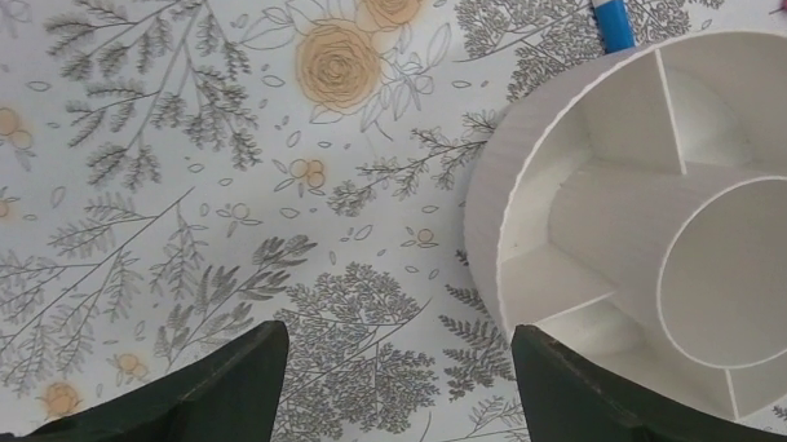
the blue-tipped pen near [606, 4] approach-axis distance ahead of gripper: 16cm.
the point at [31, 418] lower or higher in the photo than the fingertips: Lower.
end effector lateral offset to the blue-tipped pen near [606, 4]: 9cm to the right.
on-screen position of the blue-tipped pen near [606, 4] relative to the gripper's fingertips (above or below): Above.
